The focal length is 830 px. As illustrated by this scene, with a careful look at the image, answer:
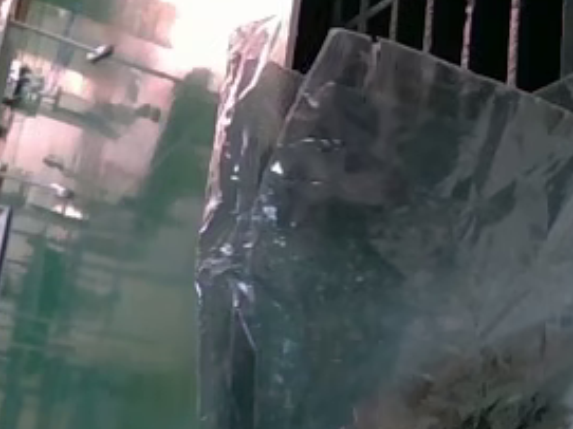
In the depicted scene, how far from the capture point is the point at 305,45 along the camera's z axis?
672 millimetres

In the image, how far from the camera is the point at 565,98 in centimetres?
40.6

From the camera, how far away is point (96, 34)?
5394 mm

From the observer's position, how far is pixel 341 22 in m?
0.665

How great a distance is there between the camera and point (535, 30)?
0.481 m

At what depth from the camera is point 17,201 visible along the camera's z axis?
258.73 inches

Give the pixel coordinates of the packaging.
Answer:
(421, 315)

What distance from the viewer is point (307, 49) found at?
67.0cm
